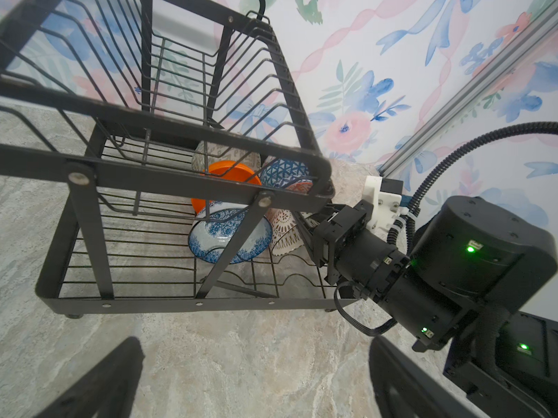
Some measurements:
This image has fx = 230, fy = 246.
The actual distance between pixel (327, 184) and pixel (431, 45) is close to 561 mm.
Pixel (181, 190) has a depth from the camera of 125 mm.
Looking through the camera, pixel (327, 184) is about 162 mm away.
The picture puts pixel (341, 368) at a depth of 371 mm.
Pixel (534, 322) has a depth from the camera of 210 mm.
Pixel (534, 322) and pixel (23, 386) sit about 465 mm from each other.
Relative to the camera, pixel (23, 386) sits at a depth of 203 mm.
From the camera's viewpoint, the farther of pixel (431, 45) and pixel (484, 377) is pixel (431, 45).
